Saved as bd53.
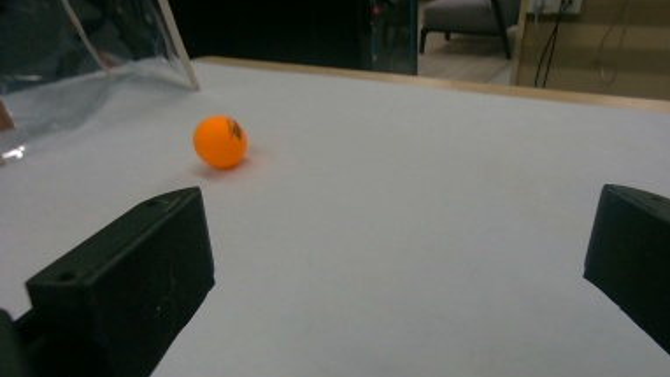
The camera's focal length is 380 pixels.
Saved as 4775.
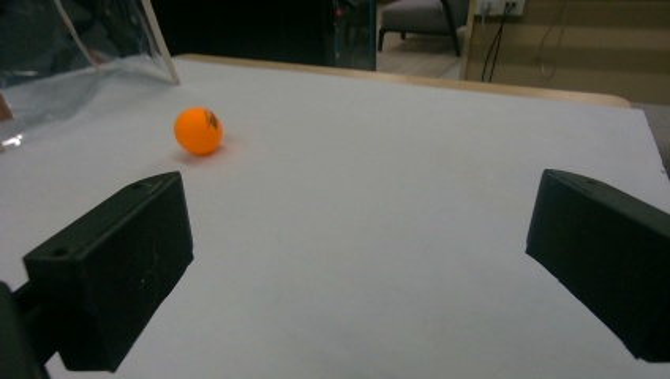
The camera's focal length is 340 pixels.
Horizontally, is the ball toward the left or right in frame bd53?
left
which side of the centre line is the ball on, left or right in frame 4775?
left
